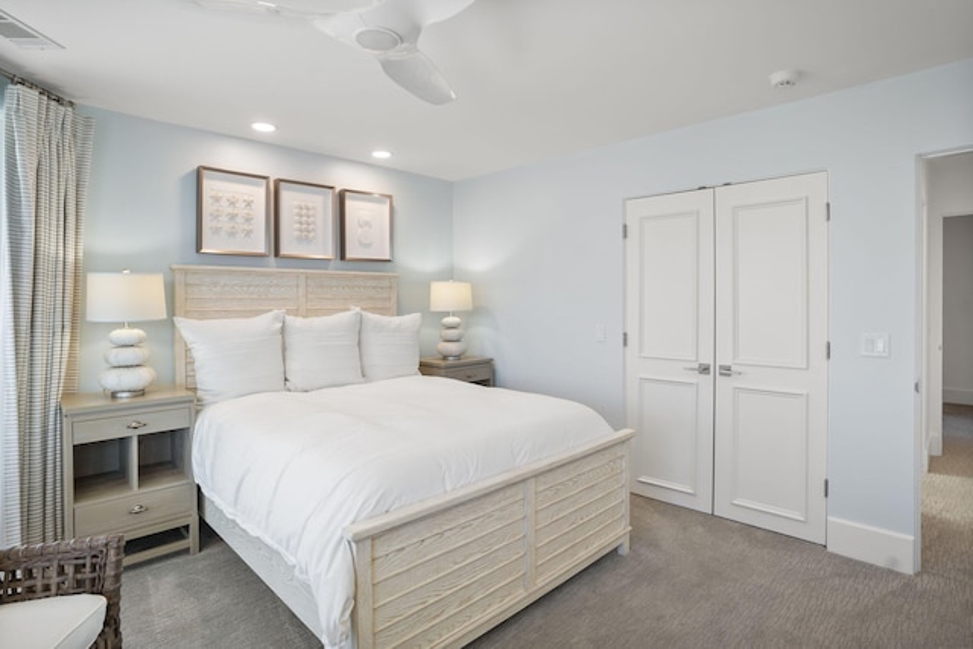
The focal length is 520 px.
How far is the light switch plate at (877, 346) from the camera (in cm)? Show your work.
Edges: (860, 345), (890, 345)
True size: about 15.4 cm
Size in pixels = 890 - 860 = 30 px
Distance = focal length * true size / size in pixels = 520 * 15.4 / 30 = 266.9 cm
